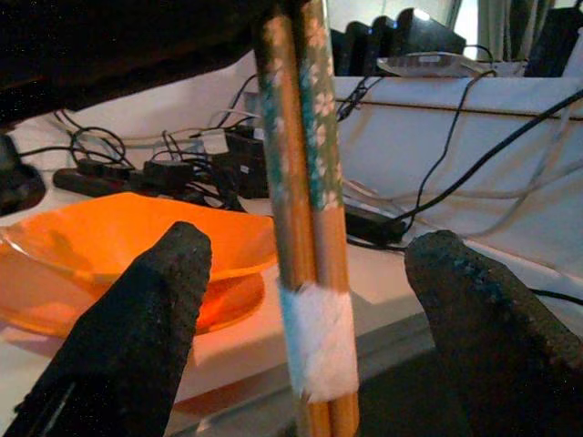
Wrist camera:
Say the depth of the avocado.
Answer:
I don't see the avocado anywhere in the frame.
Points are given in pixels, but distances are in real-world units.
How far would I have to move to get from pixel <434, 218> to pixel <301, 358> in a straight line?
Answer:
465 millimeters
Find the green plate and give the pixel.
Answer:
I can't answer that: there isn't a green plate in the photo.
Pixel <514, 245> to the chopsticks seen at <314, 228>, how far?
Answer:
439 millimeters
